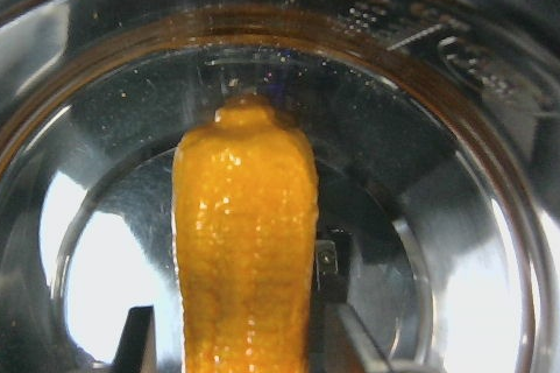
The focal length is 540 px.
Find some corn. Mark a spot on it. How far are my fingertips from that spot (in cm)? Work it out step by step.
Where the fingertips would meet: pixel (240, 338), depth ≈ 16.0 cm
Corn: pixel (245, 169), depth ≈ 14.2 cm
Forward = object depth - fingertip depth = 14.2 - 16.0 = -1.8 cm
Right of the fingertips ≈ 0.0 cm
Down from the fingertips ≈ -5.1 cm
Total distance = sqrt(forward^2 + right^2 + down^2) = sqrt((-1.8)^2 + 0.0^2 + (-5.1)^2) = 5.4 cm
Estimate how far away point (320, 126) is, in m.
0.182
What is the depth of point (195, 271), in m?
0.148
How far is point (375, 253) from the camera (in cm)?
19.2
